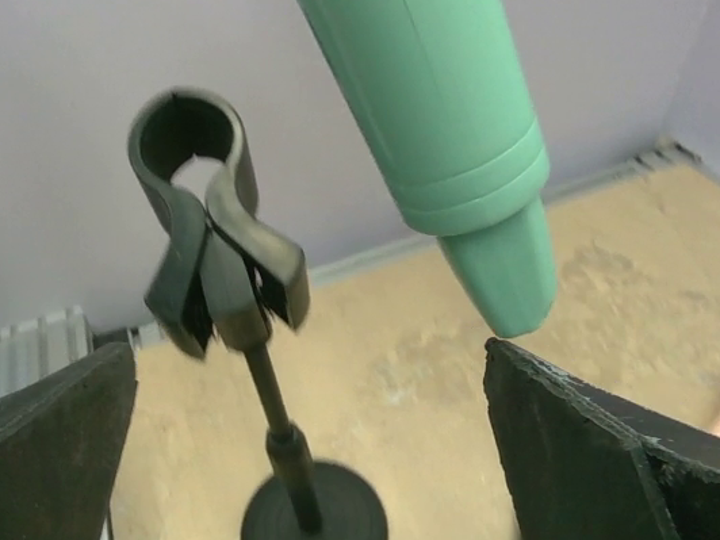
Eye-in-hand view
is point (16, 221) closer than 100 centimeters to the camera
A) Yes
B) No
A) Yes
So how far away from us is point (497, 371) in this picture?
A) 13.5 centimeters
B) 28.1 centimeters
A) 13.5 centimeters
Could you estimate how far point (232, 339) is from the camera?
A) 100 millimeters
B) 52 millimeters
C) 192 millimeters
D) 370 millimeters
C) 192 millimeters
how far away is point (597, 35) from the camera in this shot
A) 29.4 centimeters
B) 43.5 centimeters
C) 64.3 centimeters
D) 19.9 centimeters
C) 64.3 centimeters
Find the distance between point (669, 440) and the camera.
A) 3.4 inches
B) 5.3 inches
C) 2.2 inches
A) 3.4 inches
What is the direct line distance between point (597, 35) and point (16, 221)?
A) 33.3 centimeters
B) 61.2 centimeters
B) 61.2 centimeters
